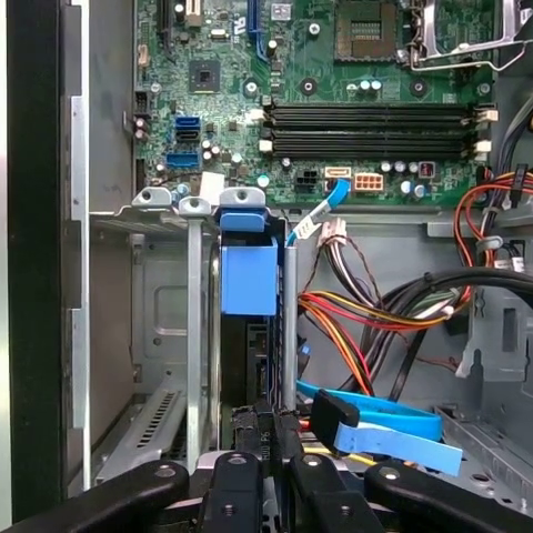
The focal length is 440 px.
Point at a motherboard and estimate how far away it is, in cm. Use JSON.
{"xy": [283, 97], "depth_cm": 30.6}
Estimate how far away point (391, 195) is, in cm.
30.7
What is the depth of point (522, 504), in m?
0.205
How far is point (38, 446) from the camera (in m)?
0.158
